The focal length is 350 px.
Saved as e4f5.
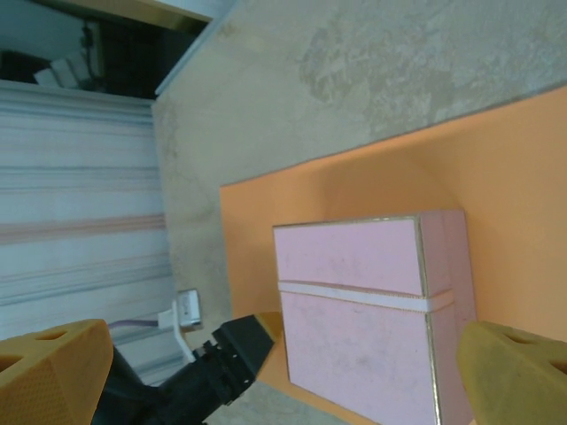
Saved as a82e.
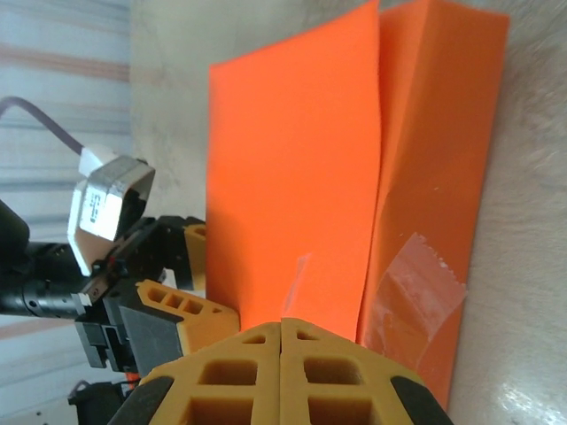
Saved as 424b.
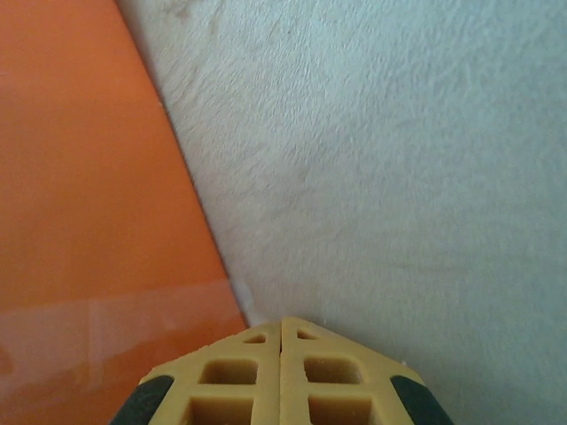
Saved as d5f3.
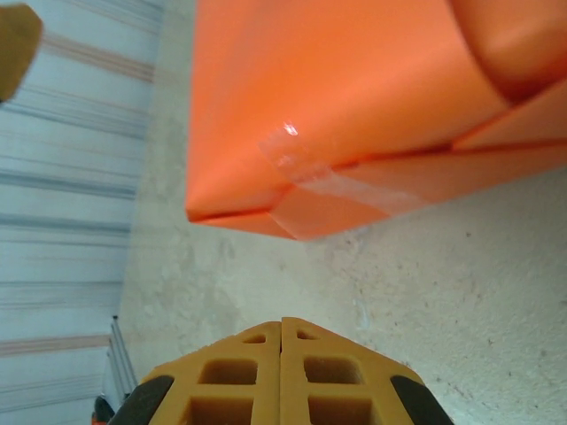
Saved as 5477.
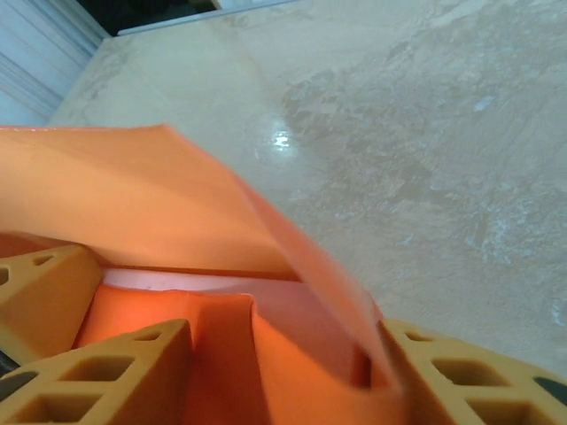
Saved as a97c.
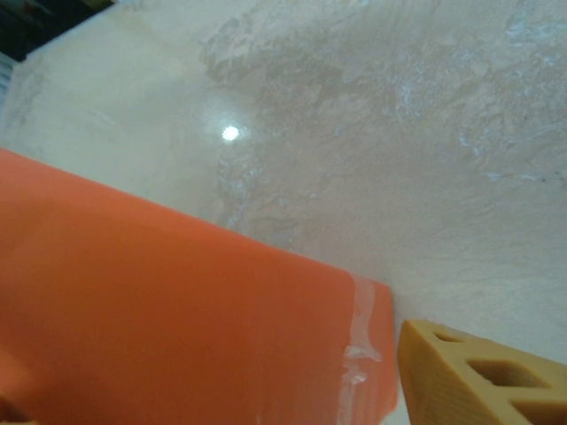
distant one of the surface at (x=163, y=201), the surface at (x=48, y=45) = surface at (x=48, y=45)
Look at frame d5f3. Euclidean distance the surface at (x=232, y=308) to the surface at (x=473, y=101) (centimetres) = 23.9
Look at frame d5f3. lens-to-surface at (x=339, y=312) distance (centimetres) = 17.6
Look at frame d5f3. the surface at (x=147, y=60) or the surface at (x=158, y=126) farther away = surface at (x=147, y=60)
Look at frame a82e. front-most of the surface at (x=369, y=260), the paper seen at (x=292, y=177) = surface at (x=369, y=260)
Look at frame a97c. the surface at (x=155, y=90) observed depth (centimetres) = 39.1
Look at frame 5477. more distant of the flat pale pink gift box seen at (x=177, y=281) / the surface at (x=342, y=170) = surface at (x=342, y=170)
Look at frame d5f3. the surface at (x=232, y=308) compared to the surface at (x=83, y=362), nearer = surface at (x=232, y=308)
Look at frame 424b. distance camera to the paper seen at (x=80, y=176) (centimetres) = 8.5
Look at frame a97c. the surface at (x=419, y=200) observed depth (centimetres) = 22.0
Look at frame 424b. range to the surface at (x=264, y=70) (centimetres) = 8.0
